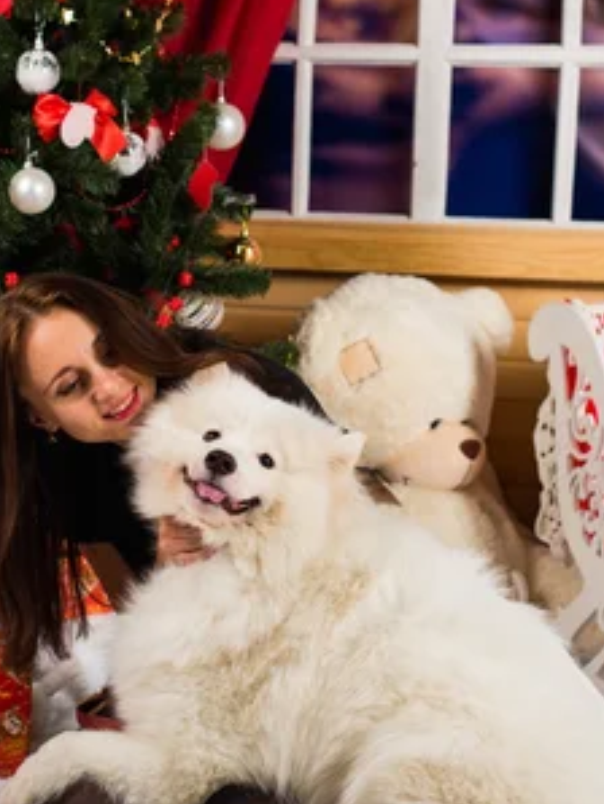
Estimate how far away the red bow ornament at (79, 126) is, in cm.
253.7
